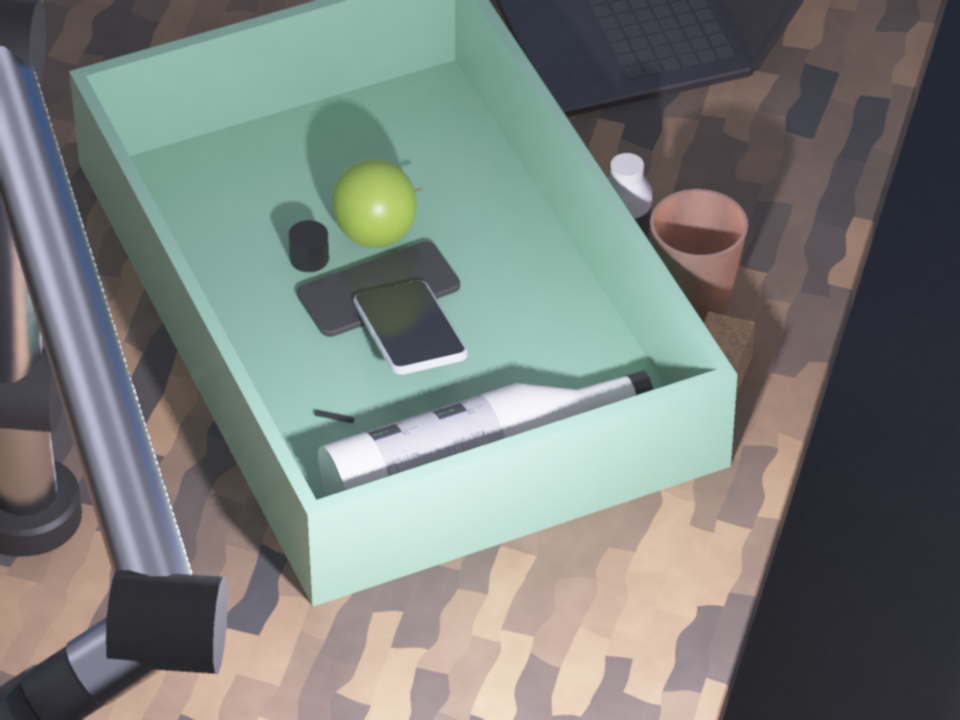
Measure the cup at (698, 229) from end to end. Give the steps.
Actual span ≈ 9.8 cm
Opposite edges: (674, 193), (733, 282)
Span in pixels = sqrt((733 - 674)^2 + (282 - 193)^2) = 107 px
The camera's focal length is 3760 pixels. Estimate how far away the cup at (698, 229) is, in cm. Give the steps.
Distance = focal length * actual span / span in pixels = 3760 * 9.8 / 107 = 344.4 cm
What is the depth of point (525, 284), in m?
3.496
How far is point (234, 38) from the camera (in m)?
3.565
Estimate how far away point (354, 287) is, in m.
3.482
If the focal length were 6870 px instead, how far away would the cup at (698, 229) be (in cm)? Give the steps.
Distance = focal length * actual span / span in pixels = 6870 * 9.8 / 107 = 629.2 cm
